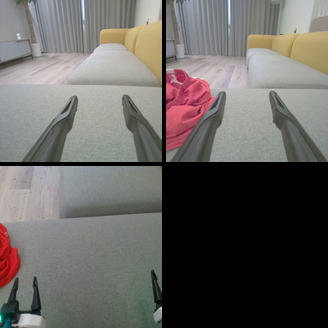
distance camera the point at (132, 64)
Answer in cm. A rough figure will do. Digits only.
79

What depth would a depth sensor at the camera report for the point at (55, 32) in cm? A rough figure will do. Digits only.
381

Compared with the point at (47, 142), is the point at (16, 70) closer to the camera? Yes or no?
No.

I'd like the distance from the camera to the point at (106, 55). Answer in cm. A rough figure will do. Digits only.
108

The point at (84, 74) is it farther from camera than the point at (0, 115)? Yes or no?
Yes.

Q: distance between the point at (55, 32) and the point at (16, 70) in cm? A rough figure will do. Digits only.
210

